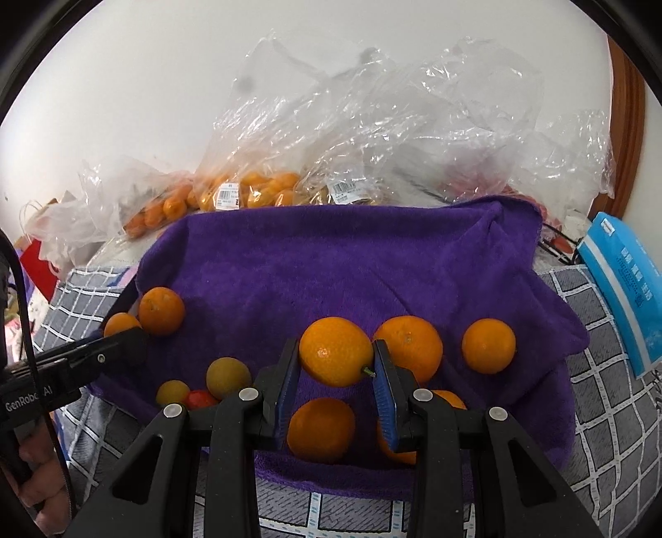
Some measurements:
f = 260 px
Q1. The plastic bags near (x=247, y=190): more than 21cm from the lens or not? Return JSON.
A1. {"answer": true}

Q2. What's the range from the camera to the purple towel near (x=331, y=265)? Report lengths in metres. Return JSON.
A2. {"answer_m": 0.213}

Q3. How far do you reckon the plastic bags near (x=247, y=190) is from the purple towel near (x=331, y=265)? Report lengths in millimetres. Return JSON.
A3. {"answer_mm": 156}

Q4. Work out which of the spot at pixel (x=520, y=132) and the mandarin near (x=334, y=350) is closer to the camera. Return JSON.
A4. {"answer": "mandarin near (x=334, y=350)"}

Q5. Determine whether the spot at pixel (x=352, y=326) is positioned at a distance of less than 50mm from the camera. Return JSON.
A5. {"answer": false}

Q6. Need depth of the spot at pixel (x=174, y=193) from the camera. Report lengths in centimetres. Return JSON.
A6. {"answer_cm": 32.8}

